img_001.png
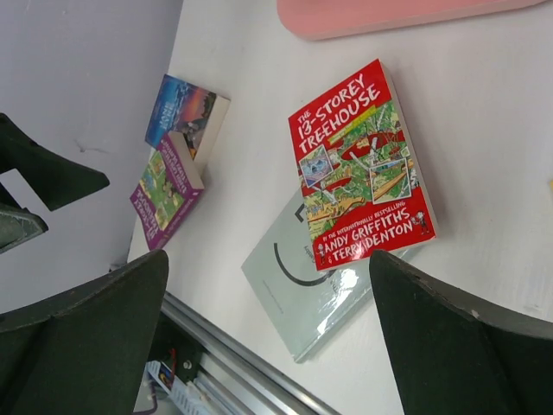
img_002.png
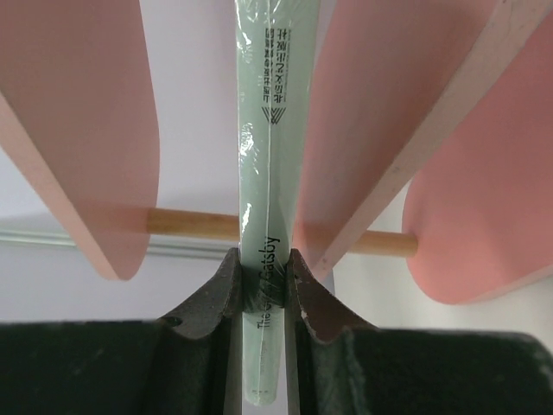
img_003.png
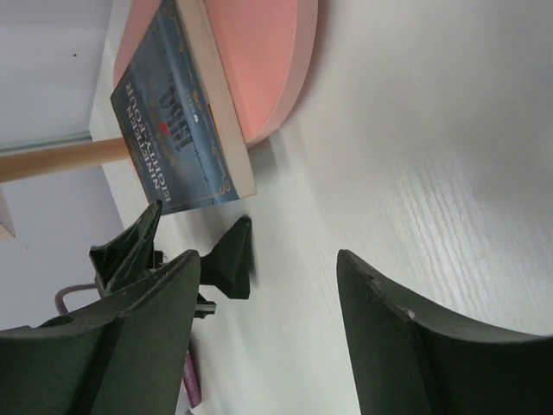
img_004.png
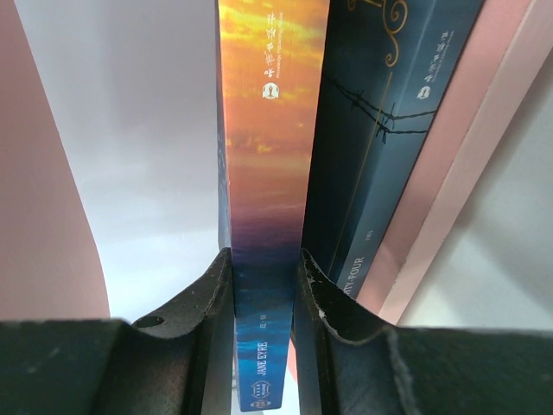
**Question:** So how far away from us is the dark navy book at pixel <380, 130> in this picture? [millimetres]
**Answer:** 105 mm

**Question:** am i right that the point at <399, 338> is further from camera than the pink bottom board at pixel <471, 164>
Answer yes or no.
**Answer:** no

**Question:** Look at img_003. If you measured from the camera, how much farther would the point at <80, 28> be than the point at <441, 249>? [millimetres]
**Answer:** 305 mm

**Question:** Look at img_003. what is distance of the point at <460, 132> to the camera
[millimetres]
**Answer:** 149 mm

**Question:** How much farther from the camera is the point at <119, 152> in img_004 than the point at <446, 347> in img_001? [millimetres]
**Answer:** 276 mm

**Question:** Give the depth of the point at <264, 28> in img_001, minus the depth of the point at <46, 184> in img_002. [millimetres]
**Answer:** 374 mm

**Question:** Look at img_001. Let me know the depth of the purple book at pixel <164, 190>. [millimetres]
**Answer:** 605 mm

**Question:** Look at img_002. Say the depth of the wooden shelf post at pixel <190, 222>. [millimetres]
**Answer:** 372 mm

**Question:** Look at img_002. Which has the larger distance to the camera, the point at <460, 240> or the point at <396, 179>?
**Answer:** the point at <460, 240>

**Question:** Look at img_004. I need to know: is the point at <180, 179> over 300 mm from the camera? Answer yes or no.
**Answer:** yes

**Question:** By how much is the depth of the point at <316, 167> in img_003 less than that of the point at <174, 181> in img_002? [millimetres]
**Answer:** 393 mm

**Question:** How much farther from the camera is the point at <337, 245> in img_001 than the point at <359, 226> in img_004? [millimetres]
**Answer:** 227 mm

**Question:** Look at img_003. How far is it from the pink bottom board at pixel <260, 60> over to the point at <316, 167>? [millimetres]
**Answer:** 75 mm

